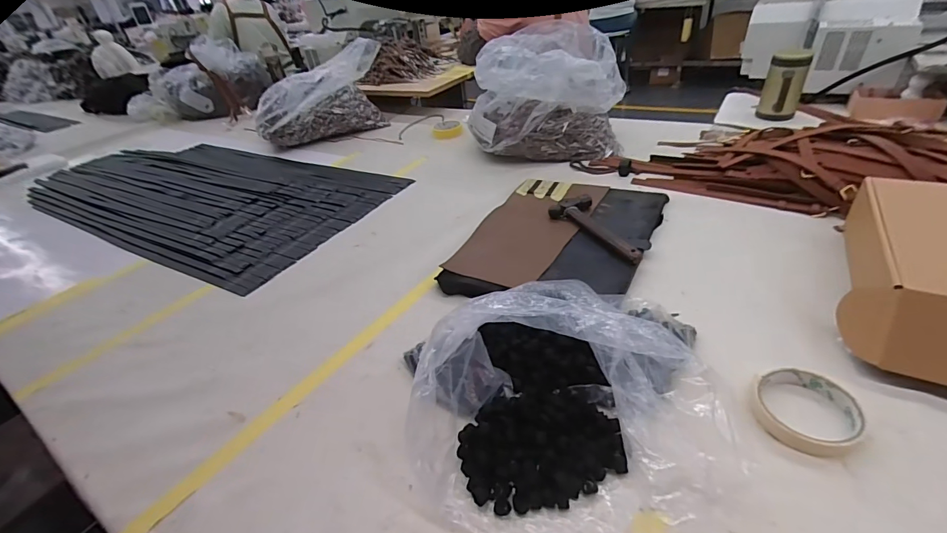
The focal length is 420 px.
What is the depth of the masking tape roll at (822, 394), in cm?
39.8
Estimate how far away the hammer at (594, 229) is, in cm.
66.1
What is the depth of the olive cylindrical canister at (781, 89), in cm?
102.7
